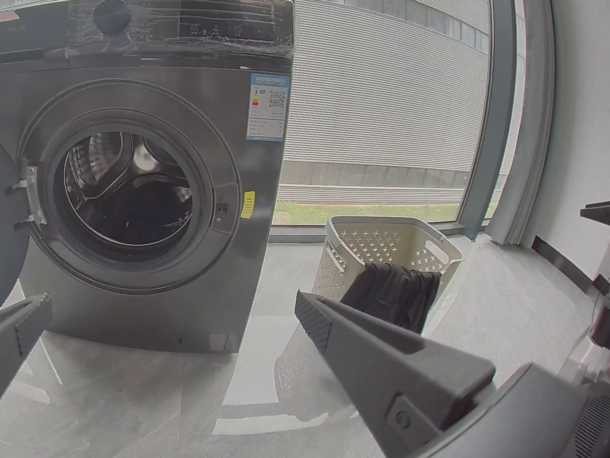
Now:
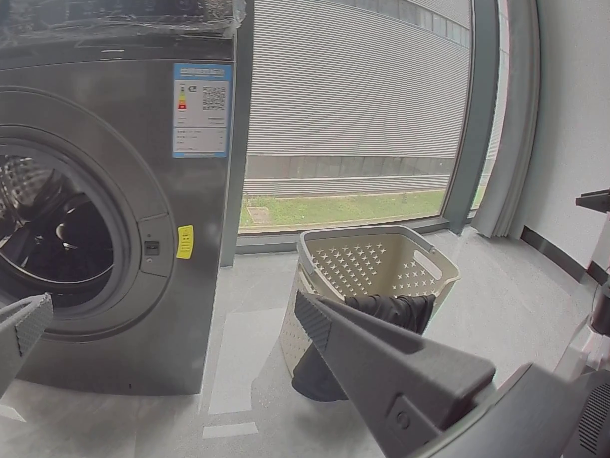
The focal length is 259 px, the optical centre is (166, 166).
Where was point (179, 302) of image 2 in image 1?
[236, 257]
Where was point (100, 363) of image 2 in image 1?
[158, 318]
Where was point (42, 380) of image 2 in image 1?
[97, 339]
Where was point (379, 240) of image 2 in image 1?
[395, 229]
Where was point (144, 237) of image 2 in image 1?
[217, 200]
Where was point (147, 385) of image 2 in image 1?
[194, 342]
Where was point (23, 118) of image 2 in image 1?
[134, 104]
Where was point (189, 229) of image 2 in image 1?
[253, 194]
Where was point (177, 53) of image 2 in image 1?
[254, 66]
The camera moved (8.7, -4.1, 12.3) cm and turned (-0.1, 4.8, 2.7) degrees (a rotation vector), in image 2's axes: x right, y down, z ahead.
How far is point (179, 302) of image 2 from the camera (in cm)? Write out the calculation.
In image 1: (236, 257)
Lens distortion: too large to triangulate
Depth ≈ 39.0 cm
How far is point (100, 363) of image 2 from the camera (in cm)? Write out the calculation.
In image 1: (158, 318)
Lens distortion: too large to triangulate
Depth ≈ 45.0 cm
